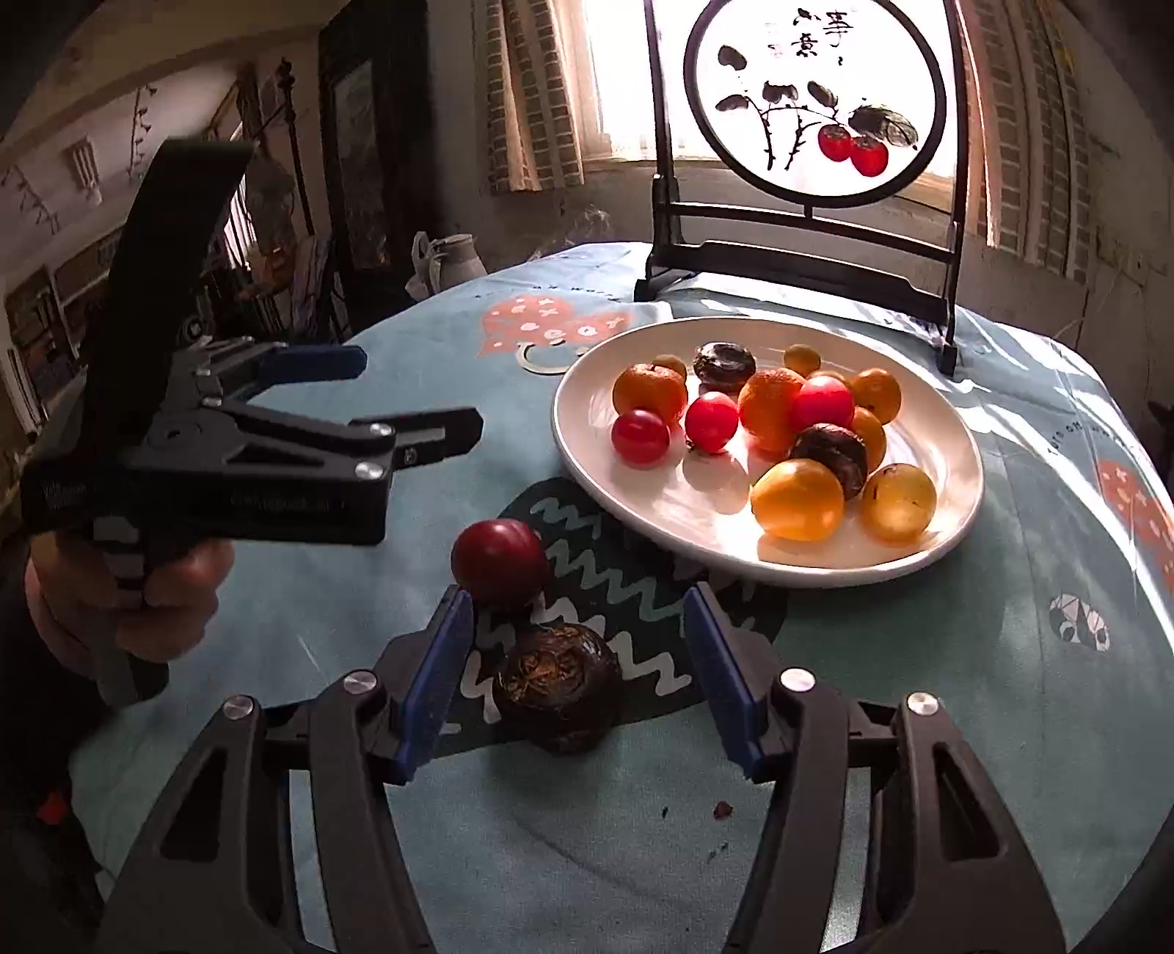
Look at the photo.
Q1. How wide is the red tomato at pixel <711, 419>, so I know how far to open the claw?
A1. Somewhere near 0.028 m.

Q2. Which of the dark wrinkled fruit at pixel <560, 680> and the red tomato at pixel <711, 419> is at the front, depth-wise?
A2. The dark wrinkled fruit is nearer.

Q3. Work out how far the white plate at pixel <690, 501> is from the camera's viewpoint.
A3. Roughly 0.218 m from the viewpoint.

